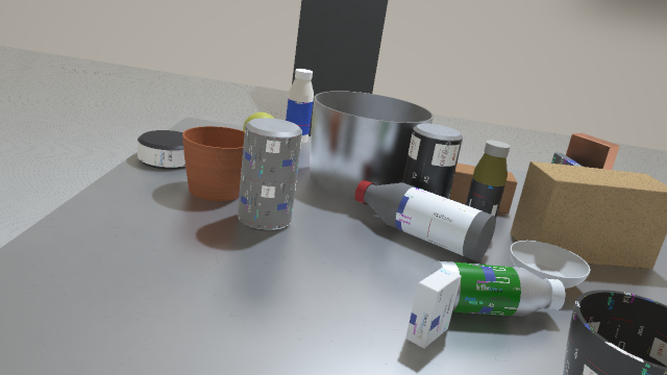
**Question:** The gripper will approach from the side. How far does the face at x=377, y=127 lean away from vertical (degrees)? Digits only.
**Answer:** 1

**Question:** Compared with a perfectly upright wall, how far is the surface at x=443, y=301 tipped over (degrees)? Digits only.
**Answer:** 0

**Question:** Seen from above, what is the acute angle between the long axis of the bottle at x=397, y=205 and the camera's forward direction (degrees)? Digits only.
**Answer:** 57

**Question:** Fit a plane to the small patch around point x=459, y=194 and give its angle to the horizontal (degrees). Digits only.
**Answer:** 90

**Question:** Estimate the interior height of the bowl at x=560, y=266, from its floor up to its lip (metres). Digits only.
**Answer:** 0.02

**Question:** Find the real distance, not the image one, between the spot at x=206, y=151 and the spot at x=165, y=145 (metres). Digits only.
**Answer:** 0.13

